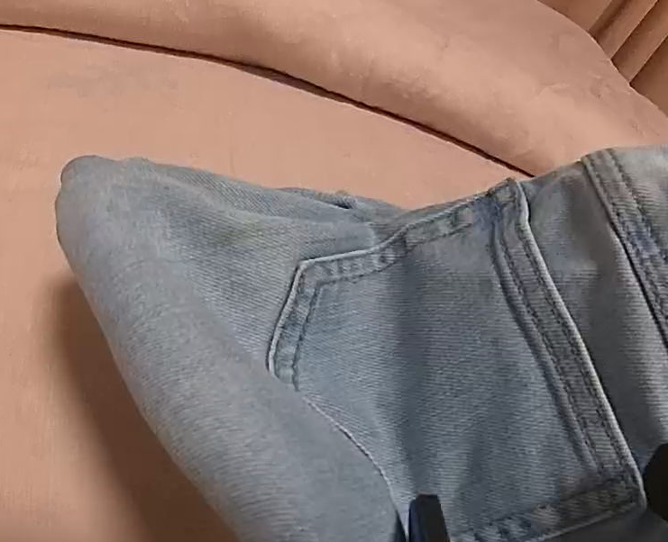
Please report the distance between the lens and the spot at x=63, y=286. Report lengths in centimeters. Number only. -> 18
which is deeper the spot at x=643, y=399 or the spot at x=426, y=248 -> spot at x=426, y=248
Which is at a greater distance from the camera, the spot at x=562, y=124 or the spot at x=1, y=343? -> spot at x=562, y=124
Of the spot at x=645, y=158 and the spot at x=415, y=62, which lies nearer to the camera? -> spot at x=645, y=158
